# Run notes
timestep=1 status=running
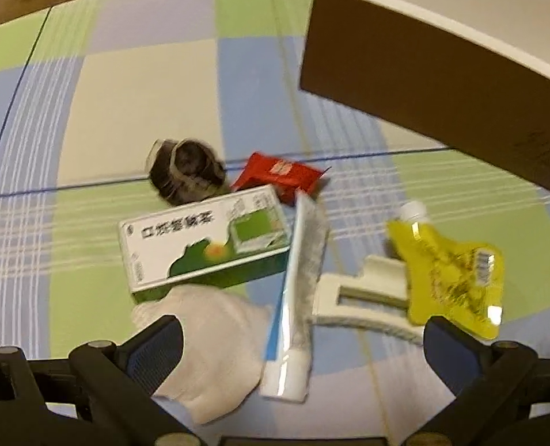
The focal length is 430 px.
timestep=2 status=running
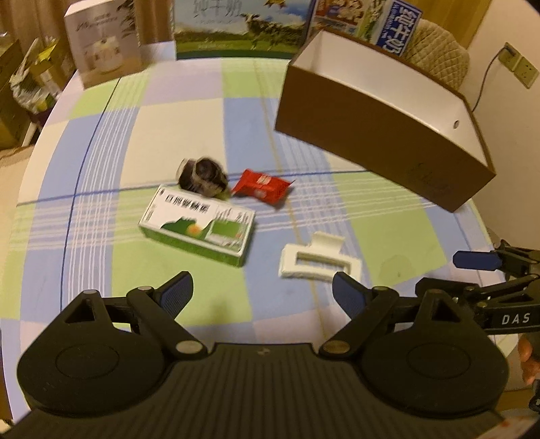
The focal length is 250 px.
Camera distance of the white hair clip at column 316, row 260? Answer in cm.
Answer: Approx. 26.8 centimetres
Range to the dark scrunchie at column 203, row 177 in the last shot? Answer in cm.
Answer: Approx. 26.6 centimetres
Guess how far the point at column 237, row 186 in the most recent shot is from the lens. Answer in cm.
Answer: Approx. 30.1 centimetres
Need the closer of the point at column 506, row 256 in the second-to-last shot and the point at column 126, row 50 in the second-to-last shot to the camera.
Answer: The point at column 506, row 256 in the second-to-last shot
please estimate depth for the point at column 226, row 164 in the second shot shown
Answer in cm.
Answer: Approx. 33.0 centimetres
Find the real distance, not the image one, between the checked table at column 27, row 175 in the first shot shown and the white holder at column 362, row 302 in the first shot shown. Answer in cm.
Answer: Approx. 29.8 centimetres
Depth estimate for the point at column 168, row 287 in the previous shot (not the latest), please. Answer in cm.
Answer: Approx. 27.2 centimetres
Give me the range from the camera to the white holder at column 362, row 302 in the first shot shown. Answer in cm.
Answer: Approx. 29.4 centimetres
